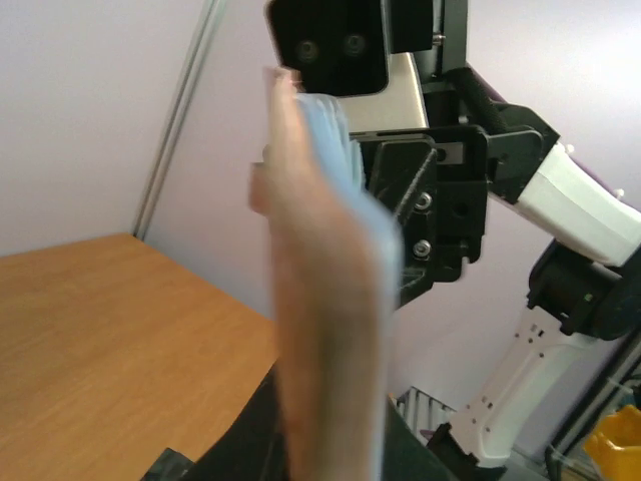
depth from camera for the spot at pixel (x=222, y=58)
approximately 82.4 cm

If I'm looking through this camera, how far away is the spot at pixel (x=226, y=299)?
approximately 84.1 cm

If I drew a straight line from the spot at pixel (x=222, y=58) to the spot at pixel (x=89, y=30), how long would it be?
approximately 27.2 cm

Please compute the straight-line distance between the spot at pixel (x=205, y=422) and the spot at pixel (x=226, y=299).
approximately 33.8 cm

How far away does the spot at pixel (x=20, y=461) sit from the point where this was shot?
approximately 39.0 cm

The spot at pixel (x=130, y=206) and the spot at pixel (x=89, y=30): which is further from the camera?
the spot at pixel (x=130, y=206)

